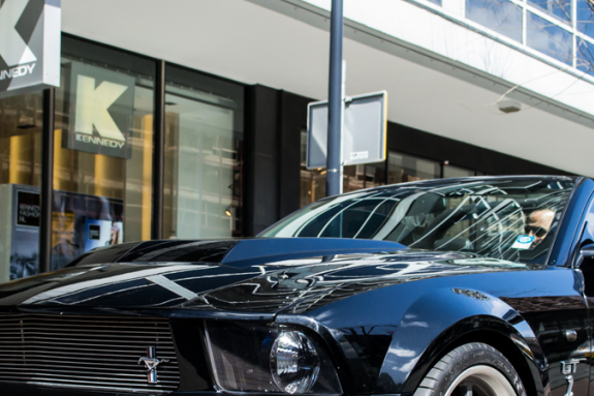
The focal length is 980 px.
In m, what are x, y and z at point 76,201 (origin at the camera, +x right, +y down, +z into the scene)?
(-2.79, 0.05, 12.47)

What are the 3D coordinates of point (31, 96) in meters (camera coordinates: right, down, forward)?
(-3.24, -1.22, 12.11)

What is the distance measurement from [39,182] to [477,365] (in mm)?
9784

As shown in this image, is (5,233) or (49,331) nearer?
(49,331)

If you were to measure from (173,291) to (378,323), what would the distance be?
0.60m

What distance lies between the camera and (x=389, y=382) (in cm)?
270

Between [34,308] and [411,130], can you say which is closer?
[34,308]

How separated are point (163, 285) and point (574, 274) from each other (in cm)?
164

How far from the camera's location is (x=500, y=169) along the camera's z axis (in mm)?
21007

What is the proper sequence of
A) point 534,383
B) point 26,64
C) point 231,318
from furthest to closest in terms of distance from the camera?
point 26,64 → point 534,383 → point 231,318

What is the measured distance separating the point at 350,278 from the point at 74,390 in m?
0.87

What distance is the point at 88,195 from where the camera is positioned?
12.6 m

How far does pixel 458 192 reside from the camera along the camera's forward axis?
427cm

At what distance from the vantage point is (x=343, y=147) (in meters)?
9.54

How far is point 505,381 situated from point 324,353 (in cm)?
79

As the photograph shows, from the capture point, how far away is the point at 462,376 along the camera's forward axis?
2.94m

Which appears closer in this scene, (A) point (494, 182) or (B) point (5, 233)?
(A) point (494, 182)

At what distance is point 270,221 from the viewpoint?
14762mm

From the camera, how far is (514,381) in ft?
10.3

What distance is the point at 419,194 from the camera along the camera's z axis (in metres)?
4.37

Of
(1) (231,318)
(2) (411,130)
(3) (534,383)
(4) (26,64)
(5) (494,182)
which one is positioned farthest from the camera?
(2) (411,130)

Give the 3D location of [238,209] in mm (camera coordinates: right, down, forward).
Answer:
(-877, 177, 14641)

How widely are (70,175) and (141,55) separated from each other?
6.65 ft
